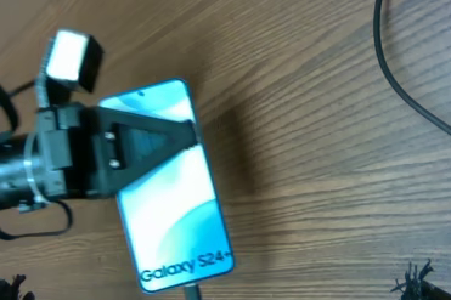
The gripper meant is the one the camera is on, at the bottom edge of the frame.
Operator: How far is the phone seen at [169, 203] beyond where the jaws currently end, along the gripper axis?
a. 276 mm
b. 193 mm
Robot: b. 193 mm
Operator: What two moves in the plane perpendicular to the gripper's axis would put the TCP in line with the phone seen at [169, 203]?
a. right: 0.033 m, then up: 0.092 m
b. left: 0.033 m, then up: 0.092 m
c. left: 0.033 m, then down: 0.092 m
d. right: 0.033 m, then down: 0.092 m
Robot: c. left: 0.033 m, then down: 0.092 m
